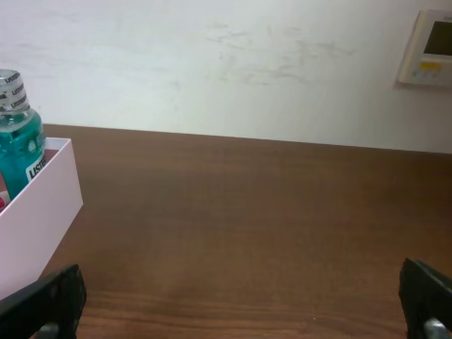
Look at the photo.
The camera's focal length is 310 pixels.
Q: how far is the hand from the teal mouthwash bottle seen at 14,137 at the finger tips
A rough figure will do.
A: 26 cm
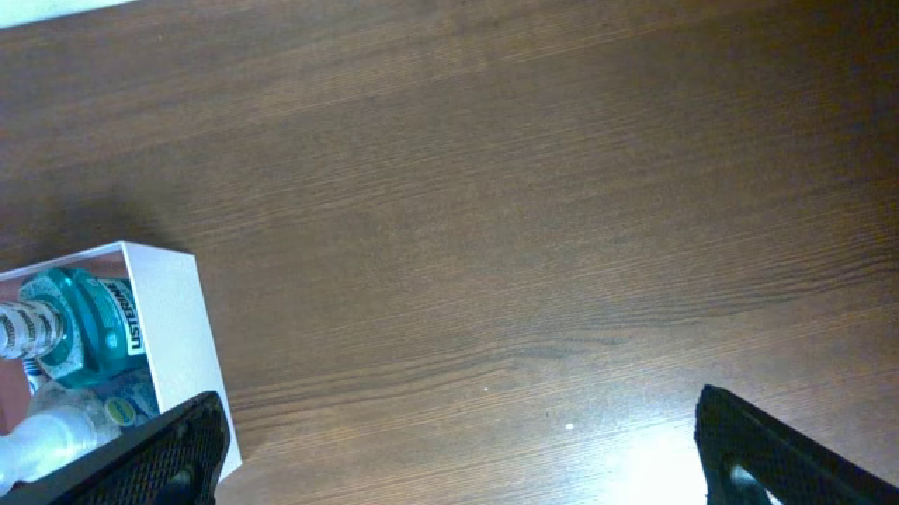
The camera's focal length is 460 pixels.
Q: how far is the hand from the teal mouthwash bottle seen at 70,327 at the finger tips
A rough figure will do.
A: 29 cm
